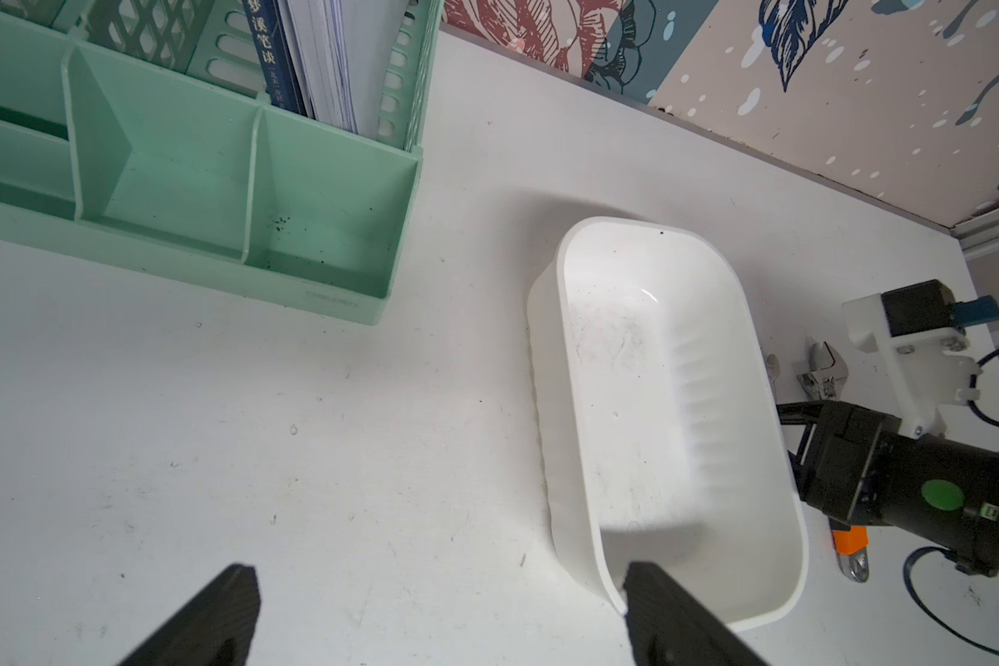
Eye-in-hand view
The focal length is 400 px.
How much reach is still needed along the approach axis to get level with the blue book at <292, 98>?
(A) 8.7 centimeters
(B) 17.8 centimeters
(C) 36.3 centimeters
B
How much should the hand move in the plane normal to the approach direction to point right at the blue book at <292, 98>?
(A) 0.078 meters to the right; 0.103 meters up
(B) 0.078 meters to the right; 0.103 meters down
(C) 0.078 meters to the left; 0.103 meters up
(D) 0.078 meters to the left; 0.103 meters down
C
